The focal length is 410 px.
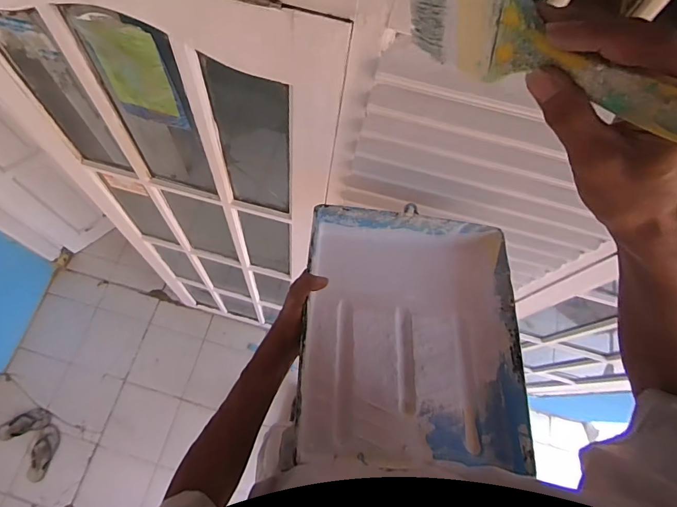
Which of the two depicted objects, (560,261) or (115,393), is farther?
(115,393)

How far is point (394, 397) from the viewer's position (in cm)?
54.0

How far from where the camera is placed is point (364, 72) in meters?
0.471

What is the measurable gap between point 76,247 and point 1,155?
2.662 ft

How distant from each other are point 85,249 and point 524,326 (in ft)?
8.320

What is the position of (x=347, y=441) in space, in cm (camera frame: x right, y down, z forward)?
(1.0, 23.4, 50.8)

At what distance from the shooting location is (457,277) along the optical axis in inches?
24.71

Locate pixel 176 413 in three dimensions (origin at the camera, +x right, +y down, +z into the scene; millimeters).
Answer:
(-889, 878, 2157)

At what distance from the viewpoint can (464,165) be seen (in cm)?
58.0

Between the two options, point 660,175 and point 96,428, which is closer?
point 660,175

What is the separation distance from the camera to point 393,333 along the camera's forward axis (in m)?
0.579

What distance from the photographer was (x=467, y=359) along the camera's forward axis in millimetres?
582

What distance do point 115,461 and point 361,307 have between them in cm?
219.8

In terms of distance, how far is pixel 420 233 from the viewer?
637mm

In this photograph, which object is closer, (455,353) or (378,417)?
(378,417)

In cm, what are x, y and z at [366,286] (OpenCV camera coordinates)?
(4.0, 4.9, 59.7)

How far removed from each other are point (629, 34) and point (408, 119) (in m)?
0.338

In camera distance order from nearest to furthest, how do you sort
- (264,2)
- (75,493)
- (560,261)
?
1. (264,2)
2. (560,261)
3. (75,493)

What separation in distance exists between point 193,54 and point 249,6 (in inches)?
4.80

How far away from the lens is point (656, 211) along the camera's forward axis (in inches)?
9.93

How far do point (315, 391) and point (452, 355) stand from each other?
0.201m

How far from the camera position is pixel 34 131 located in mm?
770

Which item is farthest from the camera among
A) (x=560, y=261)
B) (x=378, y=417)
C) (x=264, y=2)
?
(x=560, y=261)
